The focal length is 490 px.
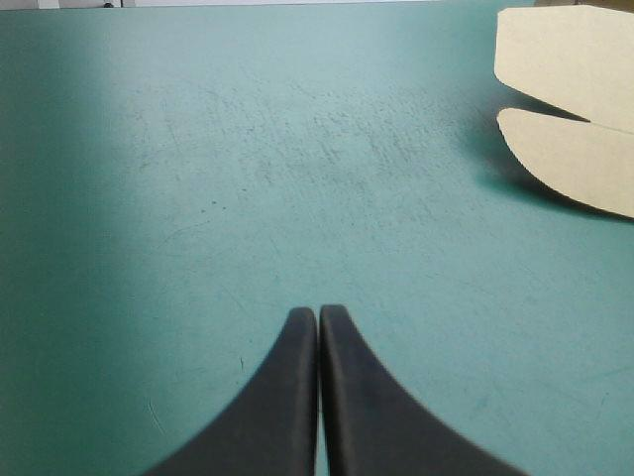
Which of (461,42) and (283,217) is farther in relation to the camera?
(461,42)

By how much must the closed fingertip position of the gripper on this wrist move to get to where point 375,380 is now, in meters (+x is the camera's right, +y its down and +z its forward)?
(0.009, -0.003, -0.037)

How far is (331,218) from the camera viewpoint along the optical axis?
40.2 cm

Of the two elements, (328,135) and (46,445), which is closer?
(46,445)

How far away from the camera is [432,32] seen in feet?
2.415

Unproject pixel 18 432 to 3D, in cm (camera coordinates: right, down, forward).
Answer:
(-15.2, 11.3, 25.5)

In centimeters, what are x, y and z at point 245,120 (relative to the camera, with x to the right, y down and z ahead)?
(-7.0, -9.6, 50.4)

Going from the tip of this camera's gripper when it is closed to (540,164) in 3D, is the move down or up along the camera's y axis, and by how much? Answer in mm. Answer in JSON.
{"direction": "up", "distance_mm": 74}

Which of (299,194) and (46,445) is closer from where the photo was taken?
(46,445)

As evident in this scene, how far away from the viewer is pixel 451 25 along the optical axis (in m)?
0.765

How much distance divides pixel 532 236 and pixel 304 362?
366 millimetres

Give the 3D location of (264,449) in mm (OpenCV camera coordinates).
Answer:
(-6, 30, 63)

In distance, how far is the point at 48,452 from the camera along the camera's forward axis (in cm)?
25.0

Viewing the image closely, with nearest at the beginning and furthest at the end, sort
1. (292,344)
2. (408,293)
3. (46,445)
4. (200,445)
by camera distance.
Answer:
1. (200,445)
2. (292,344)
3. (46,445)
4. (408,293)

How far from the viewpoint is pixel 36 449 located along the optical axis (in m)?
0.250

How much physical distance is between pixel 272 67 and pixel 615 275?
1.383ft

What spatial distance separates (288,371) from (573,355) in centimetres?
30.0

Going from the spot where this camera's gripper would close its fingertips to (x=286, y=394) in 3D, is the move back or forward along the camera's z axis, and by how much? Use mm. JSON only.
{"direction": "back", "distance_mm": 41}

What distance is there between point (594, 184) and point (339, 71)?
0.319 m

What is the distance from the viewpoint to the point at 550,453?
272 millimetres

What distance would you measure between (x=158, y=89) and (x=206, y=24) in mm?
196

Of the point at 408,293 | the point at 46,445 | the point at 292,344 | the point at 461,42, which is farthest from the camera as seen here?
the point at 461,42

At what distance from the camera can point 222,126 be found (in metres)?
0.492

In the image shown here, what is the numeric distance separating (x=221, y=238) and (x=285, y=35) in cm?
40.6

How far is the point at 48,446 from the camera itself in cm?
25.2

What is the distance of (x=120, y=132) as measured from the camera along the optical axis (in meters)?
0.467

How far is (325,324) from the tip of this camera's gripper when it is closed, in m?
0.018
